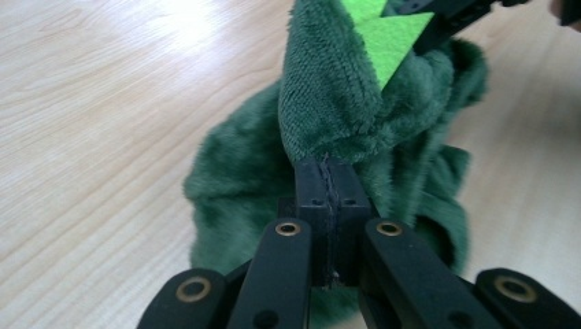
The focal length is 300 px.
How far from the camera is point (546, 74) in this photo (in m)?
0.253

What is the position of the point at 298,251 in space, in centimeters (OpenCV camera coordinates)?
(0.2, 1.9, 6.4)

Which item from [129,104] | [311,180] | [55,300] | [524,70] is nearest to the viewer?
[311,180]

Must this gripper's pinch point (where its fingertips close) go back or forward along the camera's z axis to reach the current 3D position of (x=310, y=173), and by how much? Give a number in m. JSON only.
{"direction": "back", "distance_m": 0.018}

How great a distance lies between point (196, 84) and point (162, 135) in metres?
0.049

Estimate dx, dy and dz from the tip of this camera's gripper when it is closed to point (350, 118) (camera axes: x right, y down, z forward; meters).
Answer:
(0.012, -0.024, -0.008)

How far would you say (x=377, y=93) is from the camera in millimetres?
101

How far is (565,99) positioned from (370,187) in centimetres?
23.5

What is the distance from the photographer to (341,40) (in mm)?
96

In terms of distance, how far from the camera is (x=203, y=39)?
243mm

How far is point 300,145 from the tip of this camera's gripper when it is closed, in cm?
1.6

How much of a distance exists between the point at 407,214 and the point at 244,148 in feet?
0.255

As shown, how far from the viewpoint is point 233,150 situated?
140 mm

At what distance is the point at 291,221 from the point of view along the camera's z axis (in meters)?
0.075

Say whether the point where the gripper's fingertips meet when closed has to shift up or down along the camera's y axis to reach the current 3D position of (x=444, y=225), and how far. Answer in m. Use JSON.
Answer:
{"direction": "down", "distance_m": 0.021}

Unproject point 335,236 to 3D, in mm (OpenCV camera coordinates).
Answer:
(12, 20, 82)

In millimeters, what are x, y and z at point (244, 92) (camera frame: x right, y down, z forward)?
(-34, -53, 219)

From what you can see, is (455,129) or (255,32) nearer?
(455,129)

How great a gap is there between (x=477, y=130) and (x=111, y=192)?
250 mm

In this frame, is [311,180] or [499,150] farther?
[499,150]

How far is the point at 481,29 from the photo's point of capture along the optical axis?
0.907 feet

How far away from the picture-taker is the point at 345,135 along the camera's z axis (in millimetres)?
112

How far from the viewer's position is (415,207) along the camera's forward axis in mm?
131

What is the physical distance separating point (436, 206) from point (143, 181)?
162mm

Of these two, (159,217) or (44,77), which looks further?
(44,77)

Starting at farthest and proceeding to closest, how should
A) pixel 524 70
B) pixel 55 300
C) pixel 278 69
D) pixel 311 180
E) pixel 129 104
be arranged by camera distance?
1. pixel 524 70
2. pixel 278 69
3. pixel 129 104
4. pixel 55 300
5. pixel 311 180

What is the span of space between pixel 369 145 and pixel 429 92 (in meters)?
0.048
